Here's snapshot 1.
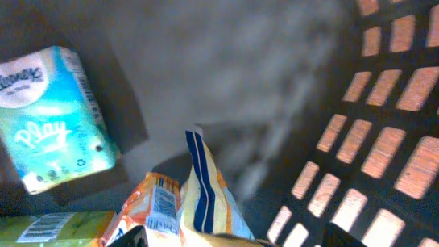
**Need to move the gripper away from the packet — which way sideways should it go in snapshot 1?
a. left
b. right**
b

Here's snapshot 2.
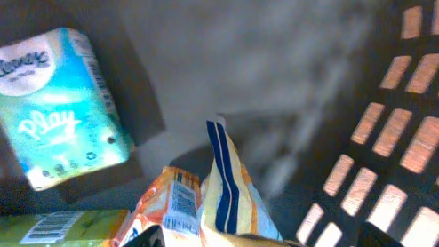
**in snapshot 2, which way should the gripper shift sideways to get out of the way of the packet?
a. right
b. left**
a

